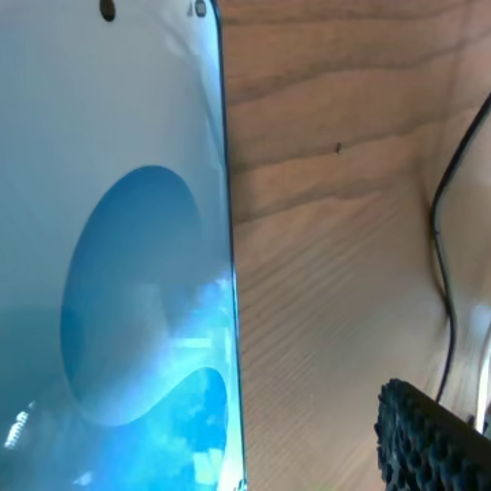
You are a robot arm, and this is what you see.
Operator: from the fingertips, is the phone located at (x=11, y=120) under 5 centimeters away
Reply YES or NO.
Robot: NO
